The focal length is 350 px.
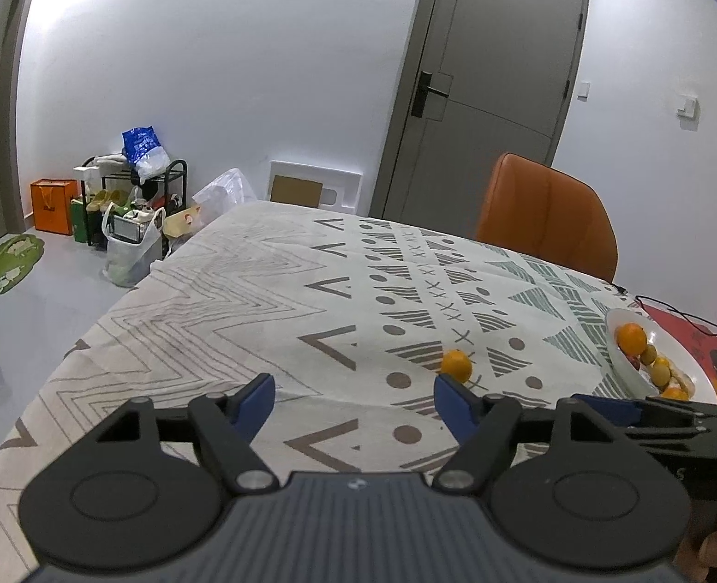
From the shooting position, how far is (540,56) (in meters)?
1.26

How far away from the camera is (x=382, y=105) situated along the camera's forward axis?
1456 millimetres

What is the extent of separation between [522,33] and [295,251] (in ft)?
5.74

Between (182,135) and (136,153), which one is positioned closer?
(136,153)

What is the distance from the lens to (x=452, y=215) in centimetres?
172.2

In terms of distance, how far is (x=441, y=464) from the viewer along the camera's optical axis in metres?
0.18

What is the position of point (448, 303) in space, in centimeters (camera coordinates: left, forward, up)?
(-9.1, 33.8, -1.1)

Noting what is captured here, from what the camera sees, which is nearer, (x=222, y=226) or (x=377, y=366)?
(x=377, y=366)

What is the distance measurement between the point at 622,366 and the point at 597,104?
1.56 metres

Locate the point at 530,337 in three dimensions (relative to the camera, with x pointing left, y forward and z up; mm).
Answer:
(-172, 311, -46)

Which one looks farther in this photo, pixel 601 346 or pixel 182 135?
pixel 182 135

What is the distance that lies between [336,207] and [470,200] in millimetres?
698

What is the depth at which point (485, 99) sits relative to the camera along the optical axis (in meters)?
1.41

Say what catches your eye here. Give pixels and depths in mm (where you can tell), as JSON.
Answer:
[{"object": "orange chair", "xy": [546, 215], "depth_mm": 776}, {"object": "small orange", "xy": [456, 365]}, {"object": "plate", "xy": [621, 360], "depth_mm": 264}]

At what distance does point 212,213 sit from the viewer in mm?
1471

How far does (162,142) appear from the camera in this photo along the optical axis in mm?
1501

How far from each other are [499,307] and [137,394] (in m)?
0.35

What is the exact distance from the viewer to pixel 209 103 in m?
1.42
